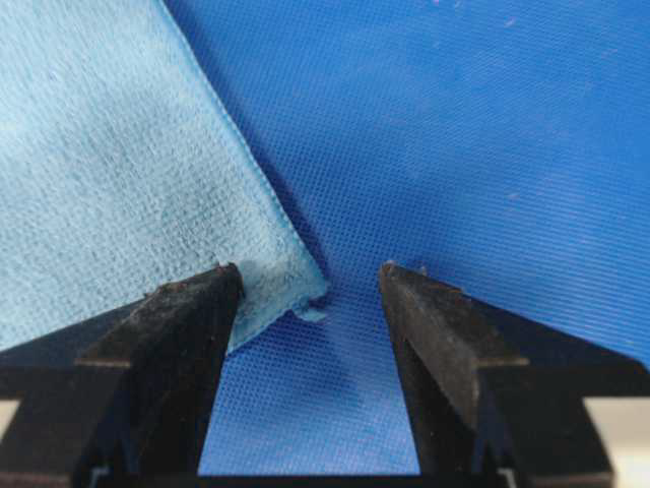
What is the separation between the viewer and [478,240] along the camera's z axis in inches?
7.14

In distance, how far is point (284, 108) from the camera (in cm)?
18.2

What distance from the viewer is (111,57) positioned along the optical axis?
18.0cm

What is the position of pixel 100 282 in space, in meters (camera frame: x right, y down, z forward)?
(-0.058, 0.007, 0.173)

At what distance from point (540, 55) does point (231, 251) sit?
0.343ft

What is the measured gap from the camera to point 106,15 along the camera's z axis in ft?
0.593

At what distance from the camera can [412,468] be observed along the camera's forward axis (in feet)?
0.569

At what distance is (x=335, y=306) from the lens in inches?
7.00

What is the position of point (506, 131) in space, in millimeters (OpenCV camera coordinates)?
(52, -34, 186)

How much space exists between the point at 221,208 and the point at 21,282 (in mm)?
55

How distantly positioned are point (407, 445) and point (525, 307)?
0.161ft

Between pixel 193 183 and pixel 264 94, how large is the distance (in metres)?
0.032

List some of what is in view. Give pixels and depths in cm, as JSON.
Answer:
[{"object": "towel", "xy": [101, 173], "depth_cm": 17.6}]

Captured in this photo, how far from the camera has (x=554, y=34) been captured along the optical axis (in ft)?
0.624

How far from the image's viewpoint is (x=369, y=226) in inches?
7.10
